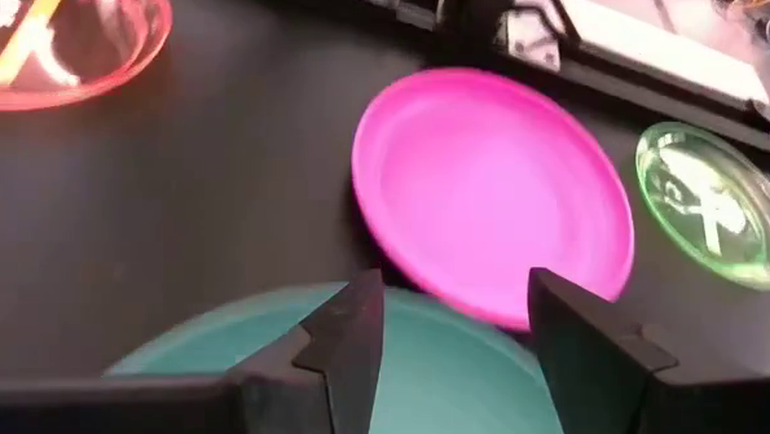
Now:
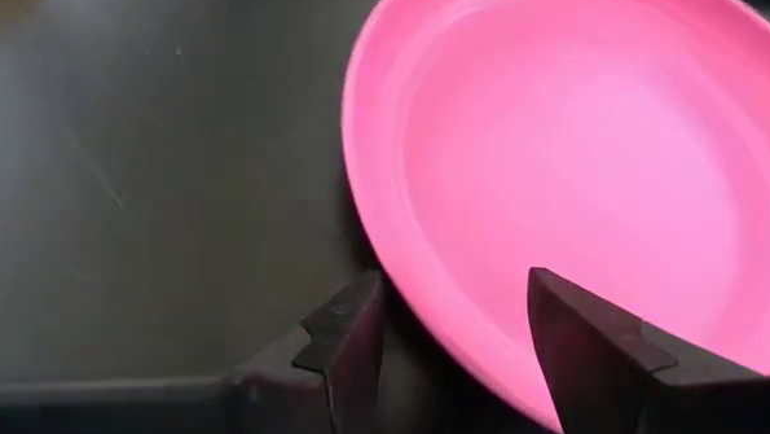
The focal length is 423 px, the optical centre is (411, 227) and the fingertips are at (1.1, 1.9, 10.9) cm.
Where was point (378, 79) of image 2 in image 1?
[371, 141]
